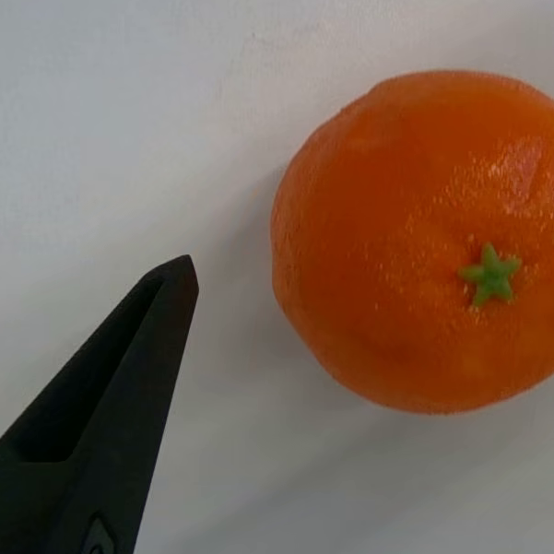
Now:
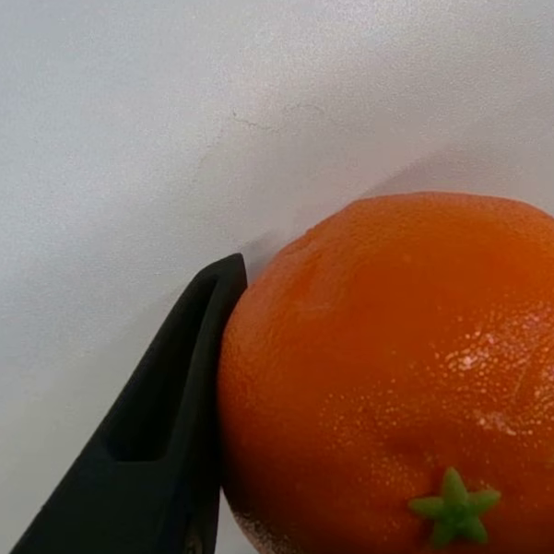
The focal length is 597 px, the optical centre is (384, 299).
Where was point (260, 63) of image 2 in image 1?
out of view
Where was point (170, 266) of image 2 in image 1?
[204, 167]
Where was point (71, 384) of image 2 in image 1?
[120, 273]
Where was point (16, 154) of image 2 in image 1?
[74, 71]
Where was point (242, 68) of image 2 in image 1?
out of view
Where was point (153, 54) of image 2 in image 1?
out of view
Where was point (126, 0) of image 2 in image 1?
out of view
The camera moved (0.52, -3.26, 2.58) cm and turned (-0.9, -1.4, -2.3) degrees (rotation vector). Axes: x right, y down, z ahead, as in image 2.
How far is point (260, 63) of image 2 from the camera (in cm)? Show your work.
Same point in image 1: out of view, so can't triangulate
Depth by eye: about 12.5 cm
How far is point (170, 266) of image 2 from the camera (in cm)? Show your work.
Same point in image 1: (204, 167)
Lens distortion: small
Corrected for the turn = (204, 167) rotated by (0.9, 1.4, 2.3) degrees = (225, 151)
Shift in y = 151 - 266 = -115 px
Pixels from centre = 151 - 299 = -148 px
Depth = (focal length * move down - pixels from centre * move ahead) / shift = (597 * (-3.26) - (-148) * 2.58) / (-115) = (-1946.22 - (-381.84)) / (-115) = -1564.38 / (-115) = 13.6 cm
